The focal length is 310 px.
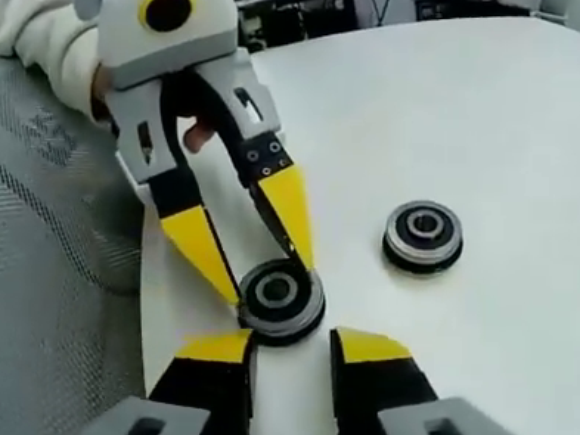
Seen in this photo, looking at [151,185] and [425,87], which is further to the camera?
[425,87]

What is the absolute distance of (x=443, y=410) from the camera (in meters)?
0.055

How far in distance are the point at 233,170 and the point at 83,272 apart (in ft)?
0.488

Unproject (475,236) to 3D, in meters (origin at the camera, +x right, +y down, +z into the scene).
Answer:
(0.111, 0.014, 0.165)

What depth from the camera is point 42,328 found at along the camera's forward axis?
134 mm

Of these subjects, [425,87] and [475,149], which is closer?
[475,149]

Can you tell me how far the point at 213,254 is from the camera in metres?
0.131

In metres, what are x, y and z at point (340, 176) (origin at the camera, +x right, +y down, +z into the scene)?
(0.037, -0.030, 0.229)

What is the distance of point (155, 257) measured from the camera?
0.658ft

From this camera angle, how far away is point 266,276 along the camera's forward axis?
0.496ft

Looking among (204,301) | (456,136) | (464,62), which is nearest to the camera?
(204,301)

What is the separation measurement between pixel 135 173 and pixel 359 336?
0.397 feet

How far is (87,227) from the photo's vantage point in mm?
217

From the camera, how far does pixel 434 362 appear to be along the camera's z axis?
121mm

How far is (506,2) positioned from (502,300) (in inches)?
80.57

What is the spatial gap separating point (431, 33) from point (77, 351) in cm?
71.6

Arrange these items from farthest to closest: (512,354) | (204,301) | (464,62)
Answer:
(464,62)
(204,301)
(512,354)

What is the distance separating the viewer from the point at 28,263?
5.65 inches

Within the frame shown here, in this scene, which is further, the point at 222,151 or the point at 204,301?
the point at 222,151

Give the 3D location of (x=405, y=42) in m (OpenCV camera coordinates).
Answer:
(0.212, -0.311, 0.474)

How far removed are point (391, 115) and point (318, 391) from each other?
0.821ft

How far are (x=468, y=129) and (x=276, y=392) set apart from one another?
25.9 centimetres

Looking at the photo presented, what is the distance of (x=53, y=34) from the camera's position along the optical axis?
0.190 meters
